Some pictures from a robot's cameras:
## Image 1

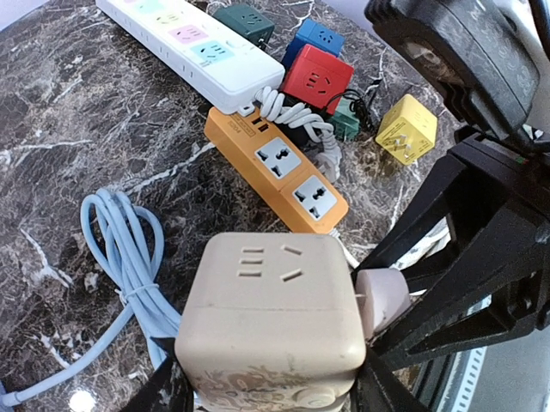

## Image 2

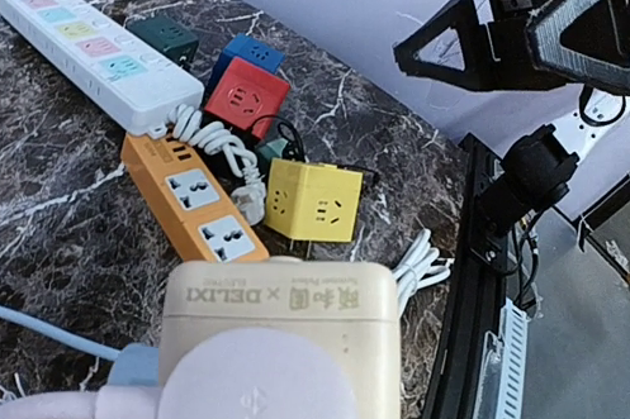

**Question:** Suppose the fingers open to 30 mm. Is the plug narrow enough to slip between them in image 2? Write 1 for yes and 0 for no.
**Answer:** 0

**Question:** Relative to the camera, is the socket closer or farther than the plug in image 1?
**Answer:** farther

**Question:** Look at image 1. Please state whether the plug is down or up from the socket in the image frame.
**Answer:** down

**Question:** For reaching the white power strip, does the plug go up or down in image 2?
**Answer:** up

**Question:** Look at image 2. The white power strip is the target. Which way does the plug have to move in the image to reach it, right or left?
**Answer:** left

